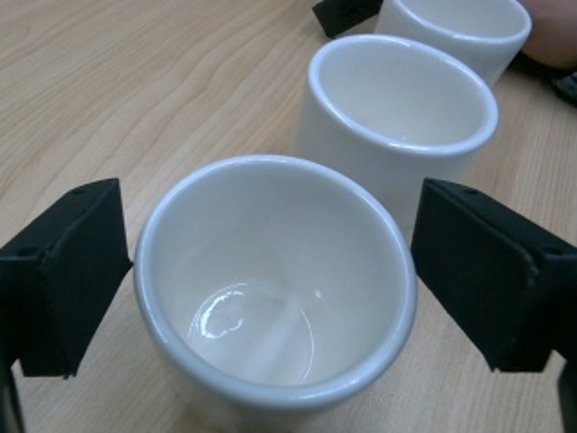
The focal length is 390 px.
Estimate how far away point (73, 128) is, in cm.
20.3
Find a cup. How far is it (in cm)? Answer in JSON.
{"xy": [274, 289], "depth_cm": 13.9}
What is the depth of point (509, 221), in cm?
7.9
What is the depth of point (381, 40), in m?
0.146
